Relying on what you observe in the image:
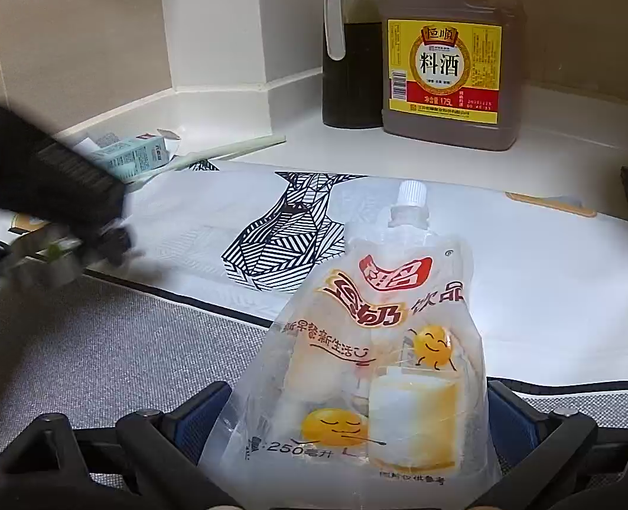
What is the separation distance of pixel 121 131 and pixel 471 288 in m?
0.45

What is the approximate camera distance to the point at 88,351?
18.8cm

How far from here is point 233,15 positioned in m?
0.44

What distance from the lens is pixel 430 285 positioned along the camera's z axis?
0.17 metres

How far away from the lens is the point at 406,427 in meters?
0.11

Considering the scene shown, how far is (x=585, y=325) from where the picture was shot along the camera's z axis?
156 mm

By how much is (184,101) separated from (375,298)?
1.496ft

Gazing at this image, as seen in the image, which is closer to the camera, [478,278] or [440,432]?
[440,432]

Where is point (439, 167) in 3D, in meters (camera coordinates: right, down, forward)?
(0.110, -0.078, 0.375)

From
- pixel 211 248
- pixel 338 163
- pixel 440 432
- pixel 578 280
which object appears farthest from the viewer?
pixel 338 163

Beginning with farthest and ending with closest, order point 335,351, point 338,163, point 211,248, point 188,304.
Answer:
point 338,163
point 211,248
point 188,304
point 335,351

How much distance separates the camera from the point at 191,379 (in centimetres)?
16.7

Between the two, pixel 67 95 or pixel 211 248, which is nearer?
pixel 211 248

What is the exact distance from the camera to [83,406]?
158mm

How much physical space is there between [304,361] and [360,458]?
0.04 metres

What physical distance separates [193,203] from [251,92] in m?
0.21

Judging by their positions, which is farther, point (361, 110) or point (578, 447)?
point (361, 110)

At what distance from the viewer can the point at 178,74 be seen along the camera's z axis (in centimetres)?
52.0

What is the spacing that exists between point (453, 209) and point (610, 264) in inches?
3.77

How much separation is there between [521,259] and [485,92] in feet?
0.81

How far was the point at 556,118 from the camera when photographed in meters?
0.44

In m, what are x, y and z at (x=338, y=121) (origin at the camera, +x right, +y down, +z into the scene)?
(0.027, -0.155, 0.498)

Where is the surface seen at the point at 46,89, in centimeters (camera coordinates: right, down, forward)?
(-28.8, -17.9, 38.5)
